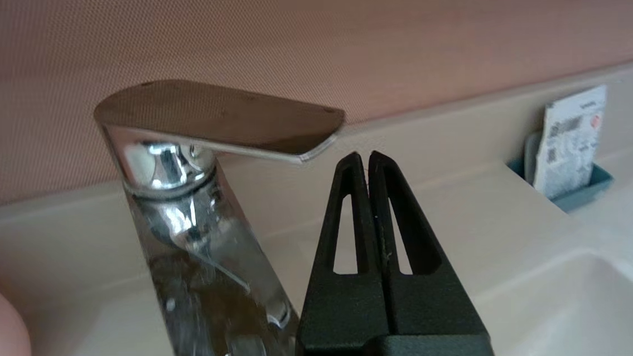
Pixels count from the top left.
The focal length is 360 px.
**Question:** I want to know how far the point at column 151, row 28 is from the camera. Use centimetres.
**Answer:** 18.5 centimetres, roughly.

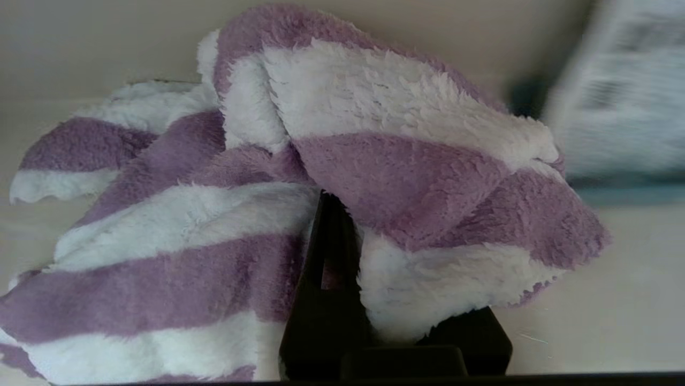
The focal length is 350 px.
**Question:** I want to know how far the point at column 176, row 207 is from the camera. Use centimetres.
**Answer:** 12.4 centimetres, roughly.

